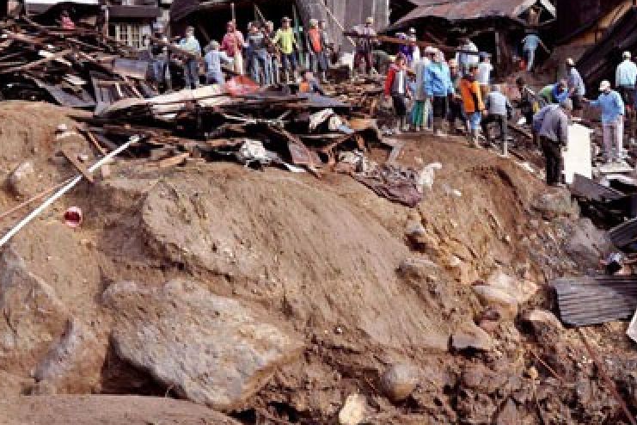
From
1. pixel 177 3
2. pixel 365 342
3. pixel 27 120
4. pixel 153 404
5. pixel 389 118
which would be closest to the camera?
pixel 153 404

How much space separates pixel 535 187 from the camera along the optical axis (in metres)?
14.2

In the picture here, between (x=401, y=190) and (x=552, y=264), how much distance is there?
8.14ft

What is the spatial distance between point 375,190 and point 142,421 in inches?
226

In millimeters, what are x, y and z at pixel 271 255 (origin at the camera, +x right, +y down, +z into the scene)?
(-592, 545, 11140)

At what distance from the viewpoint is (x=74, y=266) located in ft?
35.5

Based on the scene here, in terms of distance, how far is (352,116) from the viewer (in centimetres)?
1439

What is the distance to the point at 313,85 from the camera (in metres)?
16.3

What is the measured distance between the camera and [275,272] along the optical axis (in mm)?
11002

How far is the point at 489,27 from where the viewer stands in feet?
85.6

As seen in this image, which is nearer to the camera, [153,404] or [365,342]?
[153,404]

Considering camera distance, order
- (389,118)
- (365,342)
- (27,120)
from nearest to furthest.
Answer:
(365,342) → (27,120) → (389,118)

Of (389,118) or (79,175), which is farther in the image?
(389,118)

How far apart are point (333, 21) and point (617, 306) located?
13375 millimetres

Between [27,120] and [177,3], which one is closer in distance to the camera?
[27,120]

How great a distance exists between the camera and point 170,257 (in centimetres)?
1073

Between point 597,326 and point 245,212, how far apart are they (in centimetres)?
495

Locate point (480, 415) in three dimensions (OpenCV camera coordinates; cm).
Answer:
(193, 242, 1051)

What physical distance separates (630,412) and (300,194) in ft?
16.5

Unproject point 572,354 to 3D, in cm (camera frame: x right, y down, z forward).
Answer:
(330, 183, 1138)

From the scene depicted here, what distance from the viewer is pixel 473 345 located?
11.0 metres

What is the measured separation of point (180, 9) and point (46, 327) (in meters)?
16.8

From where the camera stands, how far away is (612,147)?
16121 millimetres
